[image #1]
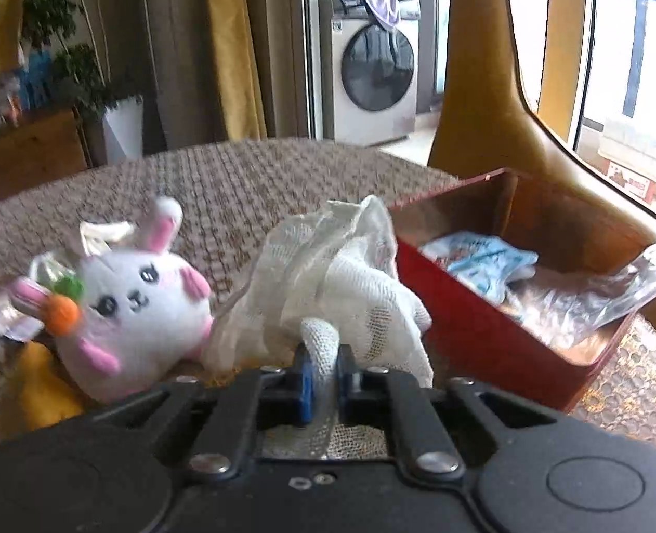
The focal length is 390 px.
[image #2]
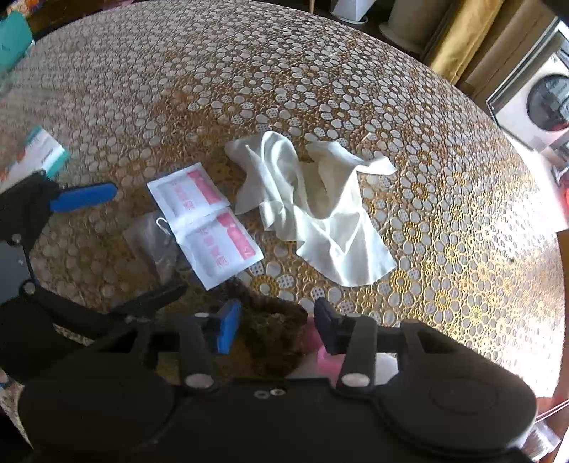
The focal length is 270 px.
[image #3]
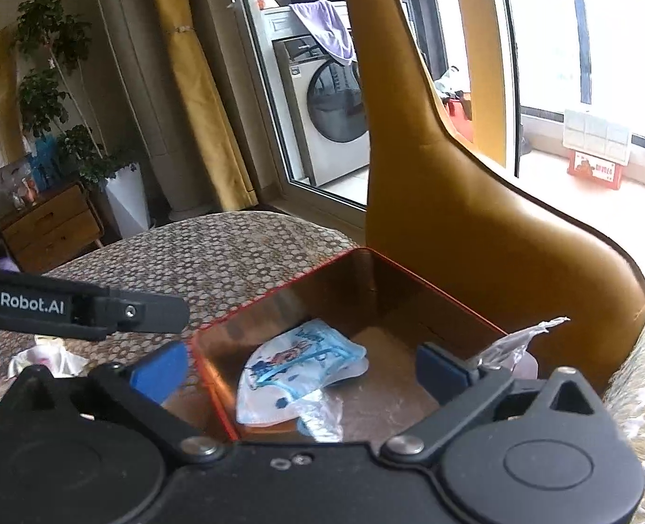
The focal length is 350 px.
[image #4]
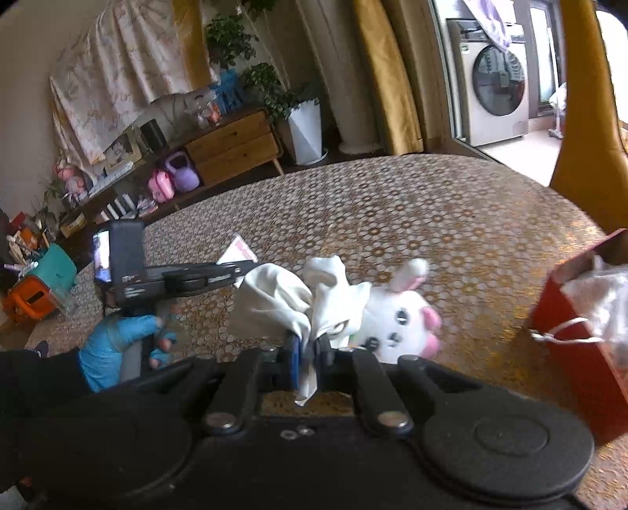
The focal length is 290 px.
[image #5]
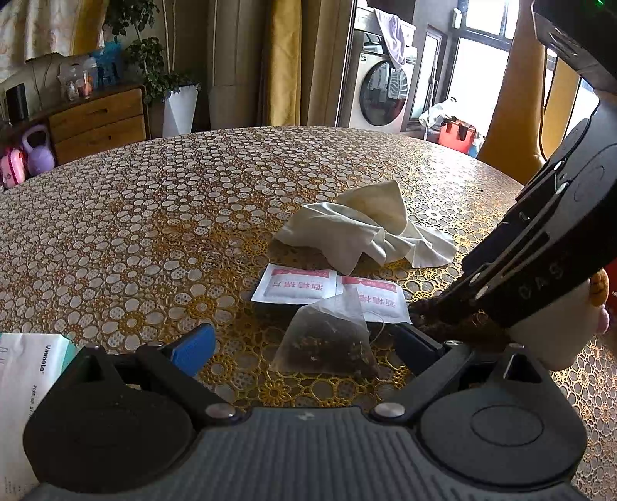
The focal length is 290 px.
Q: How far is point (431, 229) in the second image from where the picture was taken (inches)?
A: 8.2 inches
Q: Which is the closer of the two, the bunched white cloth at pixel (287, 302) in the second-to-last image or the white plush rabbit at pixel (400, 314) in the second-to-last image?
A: the bunched white cloth
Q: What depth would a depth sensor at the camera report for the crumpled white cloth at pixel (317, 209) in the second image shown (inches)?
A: 7.0 inches
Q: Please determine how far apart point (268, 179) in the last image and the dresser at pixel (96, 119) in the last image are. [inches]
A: 50.2 inches
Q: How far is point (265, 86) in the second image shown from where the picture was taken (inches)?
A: 9.2 inches
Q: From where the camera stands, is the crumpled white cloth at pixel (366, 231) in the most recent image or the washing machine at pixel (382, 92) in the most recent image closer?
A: the crumpled white cloth
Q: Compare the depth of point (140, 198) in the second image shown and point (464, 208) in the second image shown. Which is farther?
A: point (464, 208) in the second image shown
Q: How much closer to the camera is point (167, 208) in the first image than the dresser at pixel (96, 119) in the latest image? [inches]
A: 30.0 inches
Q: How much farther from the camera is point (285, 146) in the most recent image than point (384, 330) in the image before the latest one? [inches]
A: 6.9 inches
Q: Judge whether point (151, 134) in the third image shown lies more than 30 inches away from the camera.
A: yes
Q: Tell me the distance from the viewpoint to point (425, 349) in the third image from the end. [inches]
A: 5.2 inches
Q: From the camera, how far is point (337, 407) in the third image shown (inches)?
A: 9.4 inches
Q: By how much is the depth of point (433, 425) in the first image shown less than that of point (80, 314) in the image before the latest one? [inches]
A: 17.6 inches
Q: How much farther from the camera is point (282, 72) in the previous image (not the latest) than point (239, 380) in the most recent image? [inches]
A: 51.1 inches
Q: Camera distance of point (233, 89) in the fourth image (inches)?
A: 60.2 inches
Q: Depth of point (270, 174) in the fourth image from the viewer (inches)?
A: 68.0 inches
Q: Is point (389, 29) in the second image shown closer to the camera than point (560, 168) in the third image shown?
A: yes
